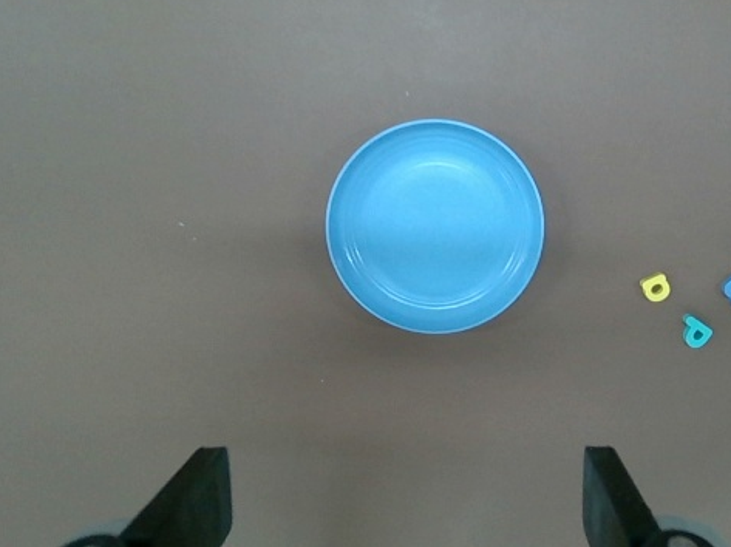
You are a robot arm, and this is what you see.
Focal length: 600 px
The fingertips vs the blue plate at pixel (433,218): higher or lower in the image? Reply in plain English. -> In the image, the fingertips appear lower than the blue plate at pixel (433,218).
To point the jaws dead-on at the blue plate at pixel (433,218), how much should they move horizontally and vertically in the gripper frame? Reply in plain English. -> The in-plane displacement from the gripper axis to the blue plate at pixel (433,218) amounts to 0.3 centimetres to the left and 4.1 centimetres up.
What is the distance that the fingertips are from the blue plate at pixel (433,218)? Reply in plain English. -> From the end effector fingertips to the blue plate at pixel (433,218) it is 40.5 centimetres.
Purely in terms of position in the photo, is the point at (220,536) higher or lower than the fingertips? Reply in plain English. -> The point at (220,536) is lower in the photo.
